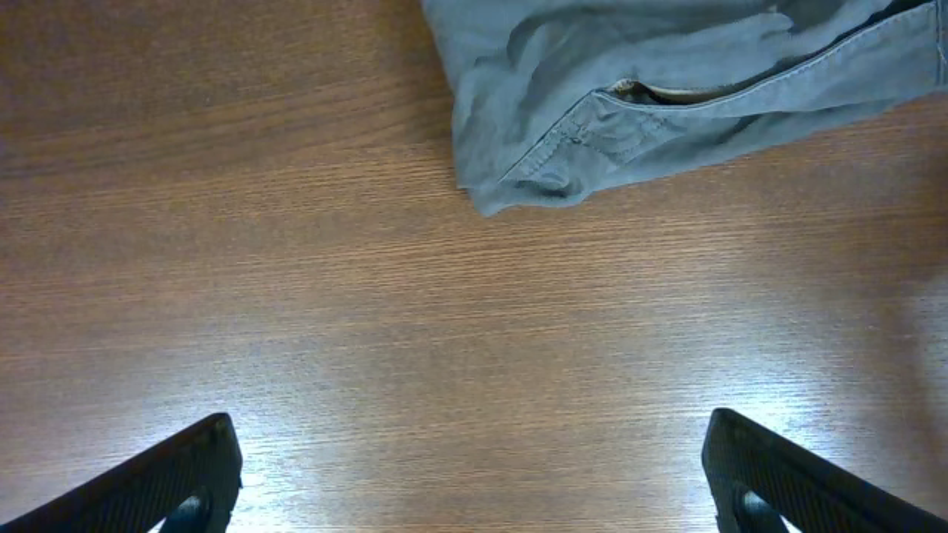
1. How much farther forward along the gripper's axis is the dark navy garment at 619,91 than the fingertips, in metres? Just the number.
0.141
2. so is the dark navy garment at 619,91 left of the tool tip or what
No.
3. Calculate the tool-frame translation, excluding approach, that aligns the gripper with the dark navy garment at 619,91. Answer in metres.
right by 0.060; up by 0.051
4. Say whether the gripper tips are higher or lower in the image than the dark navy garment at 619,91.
Lower.
